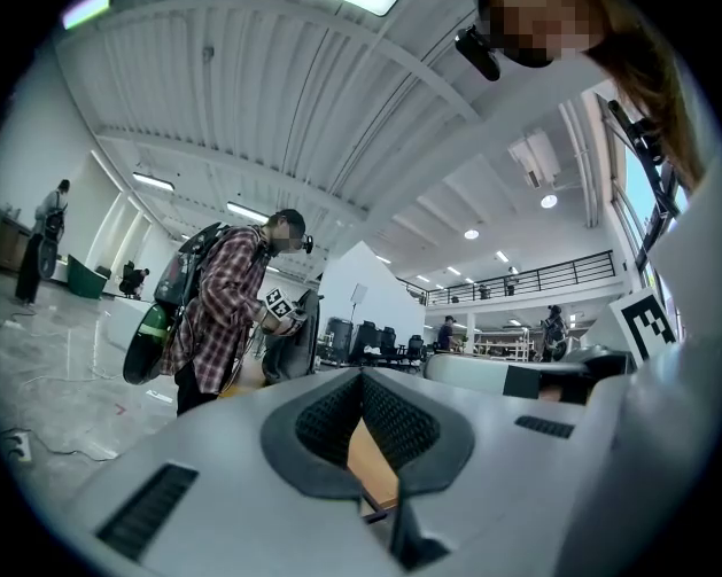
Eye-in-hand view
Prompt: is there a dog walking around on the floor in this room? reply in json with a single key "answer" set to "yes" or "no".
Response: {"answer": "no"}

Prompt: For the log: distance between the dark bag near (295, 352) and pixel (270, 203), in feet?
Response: 10.4 feet.

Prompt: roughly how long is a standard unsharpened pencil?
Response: about 19 cm (7.5 inches)

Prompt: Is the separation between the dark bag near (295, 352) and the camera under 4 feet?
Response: Yes.

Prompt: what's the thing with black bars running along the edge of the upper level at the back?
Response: a metal railing

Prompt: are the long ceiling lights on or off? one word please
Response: on

